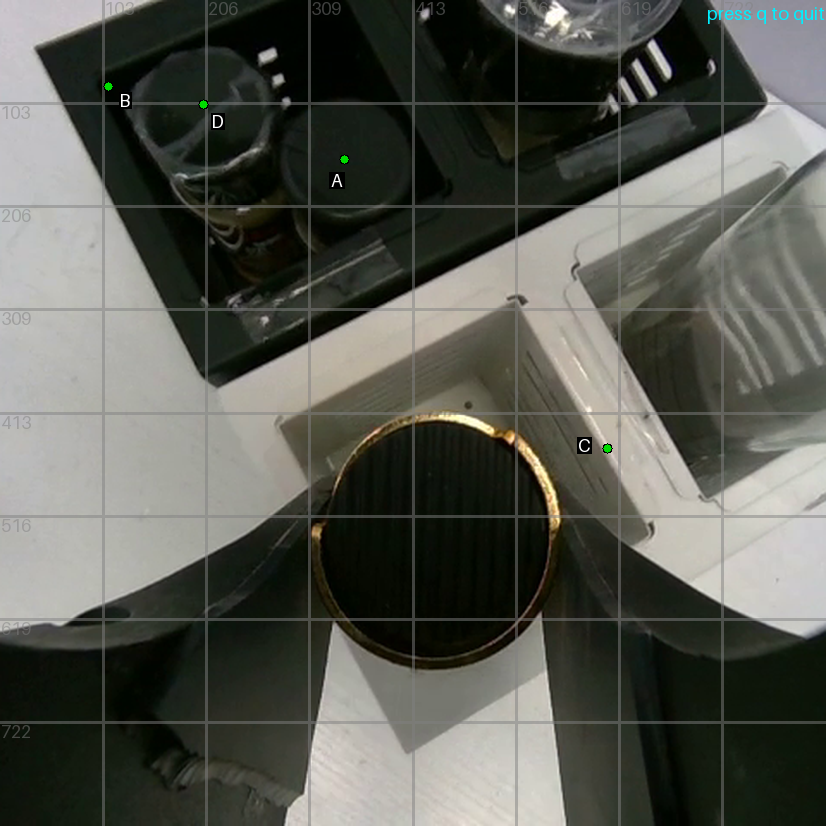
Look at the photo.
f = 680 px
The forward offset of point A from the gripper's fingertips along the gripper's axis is 3.8 inches.
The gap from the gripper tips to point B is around 6.1 inches.
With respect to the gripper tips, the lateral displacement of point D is 2.7 inches left.
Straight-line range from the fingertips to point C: 2.2 inches.
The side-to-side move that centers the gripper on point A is 1.2 inches left.
